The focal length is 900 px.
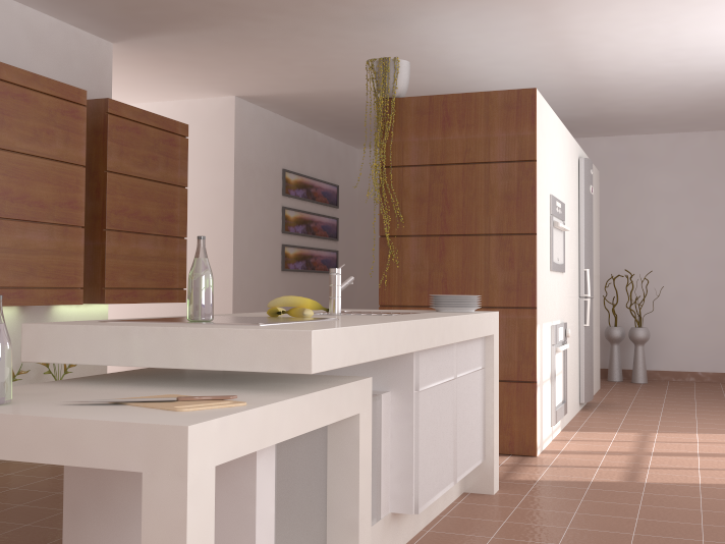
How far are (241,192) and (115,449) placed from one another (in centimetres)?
603

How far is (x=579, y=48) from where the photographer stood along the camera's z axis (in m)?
5.96

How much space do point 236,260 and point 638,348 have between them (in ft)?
13.3

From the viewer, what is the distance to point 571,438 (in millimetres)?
5509

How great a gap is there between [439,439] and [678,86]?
4.84m

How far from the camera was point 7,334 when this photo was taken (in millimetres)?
1904

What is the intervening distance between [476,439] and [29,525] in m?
1.80

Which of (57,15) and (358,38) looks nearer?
(57,15)

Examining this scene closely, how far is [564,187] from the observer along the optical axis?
238 inches

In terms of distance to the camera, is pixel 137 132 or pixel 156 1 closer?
pixel 156 1

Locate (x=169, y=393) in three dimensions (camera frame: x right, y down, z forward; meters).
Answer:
(-0.45, 0.29, 2.12)

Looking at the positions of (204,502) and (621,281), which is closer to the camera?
(204,502)

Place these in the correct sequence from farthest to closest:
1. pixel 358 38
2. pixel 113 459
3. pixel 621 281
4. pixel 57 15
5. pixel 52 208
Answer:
1. pixel 621 281
2. pixel 358 38
3. pixel 57 15
4. pixel 52 208
5. pixel 113 459

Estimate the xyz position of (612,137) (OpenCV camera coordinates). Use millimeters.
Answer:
(2589, -1398, 9353)

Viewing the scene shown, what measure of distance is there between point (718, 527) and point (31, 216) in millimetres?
3492

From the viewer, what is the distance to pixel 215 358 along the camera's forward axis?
84.6 inches

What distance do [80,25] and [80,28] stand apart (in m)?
0.04

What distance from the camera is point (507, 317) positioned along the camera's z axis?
4.94 metres

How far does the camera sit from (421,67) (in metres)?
6.50

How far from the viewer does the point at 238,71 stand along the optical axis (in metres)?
6.64

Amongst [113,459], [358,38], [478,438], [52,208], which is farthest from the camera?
[358,38]

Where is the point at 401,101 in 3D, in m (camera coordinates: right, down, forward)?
(0.23, -0.98, 5.18)

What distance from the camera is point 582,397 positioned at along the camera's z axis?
675 centimetres
